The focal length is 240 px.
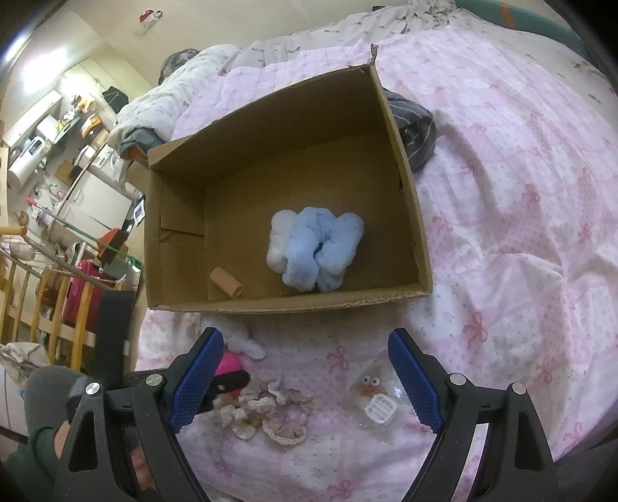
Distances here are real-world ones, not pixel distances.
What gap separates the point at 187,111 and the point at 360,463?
86.5cm

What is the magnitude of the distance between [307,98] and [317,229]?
0.414 feet

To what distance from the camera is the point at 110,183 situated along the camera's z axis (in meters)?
1.90

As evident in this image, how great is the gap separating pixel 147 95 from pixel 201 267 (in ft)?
2.64

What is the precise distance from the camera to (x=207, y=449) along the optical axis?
0.19m

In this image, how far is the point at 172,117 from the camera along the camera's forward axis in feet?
1.67

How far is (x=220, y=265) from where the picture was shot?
31.2 centimetres

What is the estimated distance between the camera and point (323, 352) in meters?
0.21

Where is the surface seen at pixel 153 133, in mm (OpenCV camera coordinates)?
(-410, -358, 461)

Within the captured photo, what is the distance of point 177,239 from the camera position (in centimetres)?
28.3

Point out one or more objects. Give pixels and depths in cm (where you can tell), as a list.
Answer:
- pink bedspread (522, 201)
- blue plush (313, 246): 21.5 cm

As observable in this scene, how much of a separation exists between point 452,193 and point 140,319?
166.2 centimetres

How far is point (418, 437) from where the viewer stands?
14.2 centimetres

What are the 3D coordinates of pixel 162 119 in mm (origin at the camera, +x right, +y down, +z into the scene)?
(-398, -408, 470)

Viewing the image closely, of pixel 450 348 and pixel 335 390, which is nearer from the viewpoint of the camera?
pixel 450 348

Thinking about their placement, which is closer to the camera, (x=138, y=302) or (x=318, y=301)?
(x=318, y=301)

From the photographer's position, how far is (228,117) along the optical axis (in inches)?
7.42

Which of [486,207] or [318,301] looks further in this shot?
[486,207]
